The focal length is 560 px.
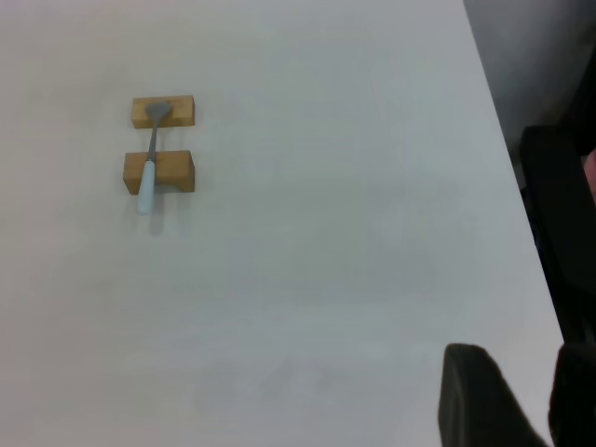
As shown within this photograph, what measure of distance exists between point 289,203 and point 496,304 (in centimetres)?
20.5

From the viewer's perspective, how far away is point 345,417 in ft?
1.459

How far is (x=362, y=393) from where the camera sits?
454 mm

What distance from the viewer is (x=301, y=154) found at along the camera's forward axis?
0.565 m

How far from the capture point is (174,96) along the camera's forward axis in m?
0.582

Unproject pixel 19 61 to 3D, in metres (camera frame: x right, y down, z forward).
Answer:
(-0.296, -0.180, 0.618)

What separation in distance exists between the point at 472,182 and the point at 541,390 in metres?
0.199

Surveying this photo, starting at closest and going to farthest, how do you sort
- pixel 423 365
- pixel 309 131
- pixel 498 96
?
pixel 423 365
pixel 309 131
pixel 498 96

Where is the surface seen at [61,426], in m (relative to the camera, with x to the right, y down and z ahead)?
(-0.178, 0.152, 0.440)

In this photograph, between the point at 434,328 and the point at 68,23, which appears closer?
the point at 434,328

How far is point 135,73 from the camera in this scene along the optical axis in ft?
2.010

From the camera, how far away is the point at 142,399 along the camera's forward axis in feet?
1.478

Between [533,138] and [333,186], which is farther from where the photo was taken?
[533,138]

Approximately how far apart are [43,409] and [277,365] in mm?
185

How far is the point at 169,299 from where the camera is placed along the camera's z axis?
490mm

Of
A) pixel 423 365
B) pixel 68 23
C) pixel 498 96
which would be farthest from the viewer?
pixel 498 96

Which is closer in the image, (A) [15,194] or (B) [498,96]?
(A) [15,194]

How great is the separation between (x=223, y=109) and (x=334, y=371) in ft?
0.960

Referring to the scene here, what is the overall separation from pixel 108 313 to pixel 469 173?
359mm

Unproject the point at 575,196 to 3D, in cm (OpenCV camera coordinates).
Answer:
(34.7, -4.0, 70.1)

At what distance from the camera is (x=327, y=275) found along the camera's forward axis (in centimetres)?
50.2

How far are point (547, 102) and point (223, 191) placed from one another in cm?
76.4

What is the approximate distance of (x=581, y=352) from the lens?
4.65 inches
